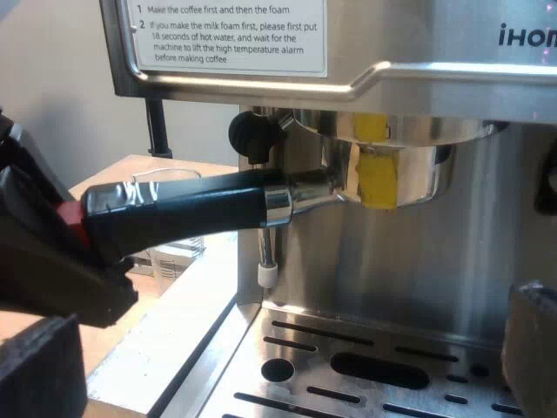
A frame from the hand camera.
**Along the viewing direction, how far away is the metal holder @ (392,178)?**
22.4 cm

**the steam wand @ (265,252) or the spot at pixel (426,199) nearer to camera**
the spot at pixel (426,199)

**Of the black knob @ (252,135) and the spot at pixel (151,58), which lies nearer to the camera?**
the spot at pixel (151,58)

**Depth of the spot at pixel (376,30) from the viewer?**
16.4 cm

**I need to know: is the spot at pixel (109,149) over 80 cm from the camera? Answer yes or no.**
yes

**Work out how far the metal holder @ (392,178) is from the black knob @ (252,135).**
10.4 cm

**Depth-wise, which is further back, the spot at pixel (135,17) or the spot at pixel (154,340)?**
the spot at pixel (154,340)

